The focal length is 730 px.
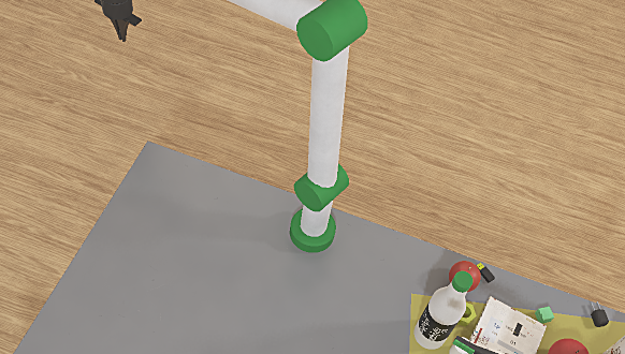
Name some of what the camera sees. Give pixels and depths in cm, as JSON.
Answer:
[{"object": "box", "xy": [507, 334], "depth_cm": 133.0}]

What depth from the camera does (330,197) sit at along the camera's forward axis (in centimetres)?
126.0

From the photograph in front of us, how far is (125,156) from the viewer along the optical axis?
2.38m

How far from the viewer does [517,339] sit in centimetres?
132.6

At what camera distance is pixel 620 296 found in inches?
89.39

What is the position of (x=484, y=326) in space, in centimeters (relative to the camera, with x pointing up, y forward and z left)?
(-27.7, 133.4, -31.8)

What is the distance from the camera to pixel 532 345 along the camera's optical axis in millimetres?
1322

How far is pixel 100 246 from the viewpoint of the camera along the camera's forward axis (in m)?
1.37

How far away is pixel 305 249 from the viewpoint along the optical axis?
54.96 inches

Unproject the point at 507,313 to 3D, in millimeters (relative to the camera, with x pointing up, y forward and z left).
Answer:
(-257, 1353, -365)

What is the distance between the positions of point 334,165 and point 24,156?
4.853ft

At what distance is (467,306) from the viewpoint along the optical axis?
4.441ft

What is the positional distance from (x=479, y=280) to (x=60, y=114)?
1.63 meters
